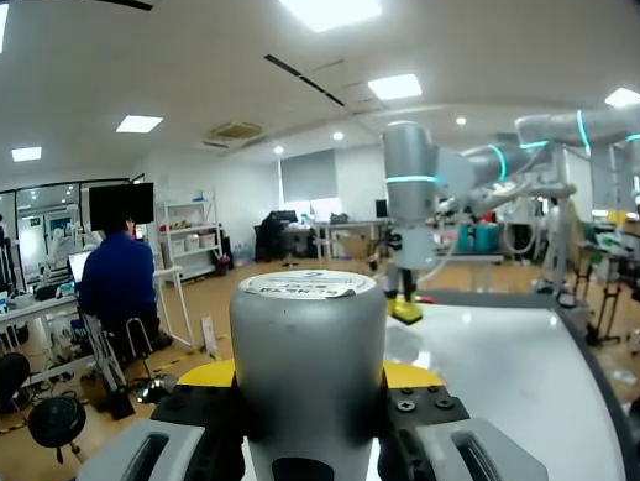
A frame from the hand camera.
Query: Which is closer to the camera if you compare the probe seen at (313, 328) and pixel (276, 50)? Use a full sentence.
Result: Of the probe seen at (313, 328) and pixel (276, 50), nearest the camera position is the probe seen at (313, 328).
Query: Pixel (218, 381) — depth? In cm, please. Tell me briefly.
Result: The camera sees pixel (218, 381) at a depth of 8.1 cm.
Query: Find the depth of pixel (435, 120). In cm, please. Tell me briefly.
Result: In camera coordinates, pixel (435, 120) has a depth of 383.7 cm.
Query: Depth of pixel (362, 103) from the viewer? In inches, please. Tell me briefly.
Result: From the lens, pixel (362, 103) is about 136.7 in away.
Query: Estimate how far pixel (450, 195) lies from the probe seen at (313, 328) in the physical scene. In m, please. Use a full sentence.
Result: Measured in 3D, the distance from the probe seen at (313, 328) to pixel (450, 195) is 0.521 m.
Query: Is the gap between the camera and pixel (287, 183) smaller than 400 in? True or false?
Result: true
